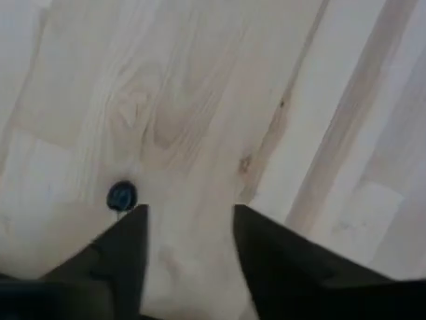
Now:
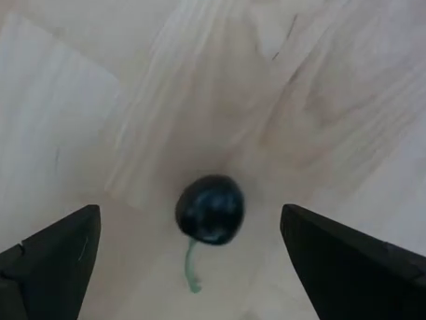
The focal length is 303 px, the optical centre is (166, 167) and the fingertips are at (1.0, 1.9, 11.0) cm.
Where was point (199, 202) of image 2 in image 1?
[115, 194]
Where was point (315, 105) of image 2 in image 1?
[158, 140]
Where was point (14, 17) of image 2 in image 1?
[16, 132]
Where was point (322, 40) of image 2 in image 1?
[151, 113]
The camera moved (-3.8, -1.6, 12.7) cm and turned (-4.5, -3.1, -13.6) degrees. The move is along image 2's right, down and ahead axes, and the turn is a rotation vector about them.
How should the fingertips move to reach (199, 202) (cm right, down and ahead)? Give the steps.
Same point in image 1: (115, 194)
Lens distortion: small
Corrected for the turn = (115, 194) rotated by (4.5, 3.1, 13.6) degrees = (130, 160)
Disparity in x = 130 - 199 = -69 px
Pixels from centre = 130 - 166 = -36 px
Depth = (focal length * move right - pixels from centre * move ahead) / disparity = (303 * (-3.8) - (-36) * 12.7) / (-69) = (-1151.4 - (-457.2)) / (-69) = -694.2 / (-69) = 10.1 cm
Right of the camera = (x - centre x) * depth / focal length = (199 - 166) * 10.1 / 303 = 1.1 cm
Down from the camera = (y - centre y) * depth / focal length = (202 - 167) * 10.1 / 303 = 1.2 cm
From the fingertips = (right, down, depth) - fingertips = (1.1, 1.2, 10.1) - (1.0, 1.9, 11.0) = (0.1, -0.7, -0.9) cm
Would the fingertips close on that exact spot? maybe
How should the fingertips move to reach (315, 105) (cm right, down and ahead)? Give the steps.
Same point in image 1: (158, 140)
Lens distortion: small
Corrected for the turn = (158, 140) rotated by (4.5, 3.1, 13.6) degrees = (184, 117)
Disparity in x = 184 - 315 = -131 px
Pixels from centre = 184 - 166 = 18 px
Depth = (focal length * move right - pixels from centre * move ahead) / disparity = (303 * (-3.8) - 18 * 12.7) / (-131) = (-1151.4 - 228.6) / (-131) = -1380 / (-131) = 10.5 cm
Right of the camera = (x - centre x) * depth / focal length = (315 - 166) * 10.5 / 303 = 5.2 cm
Down from the camera = (y - centre y) * depth / focal length = (105 - 167) * 10.5 / 303 = -2.1 cm
From the fingertips = (right, down, depth) - fingertips = (5.2, -2.1, 10.5) - (1.0, 1.9, 11.0) = (4.2, -4.0, -0.5) cm
Would the fingertips close on that exact spot? no
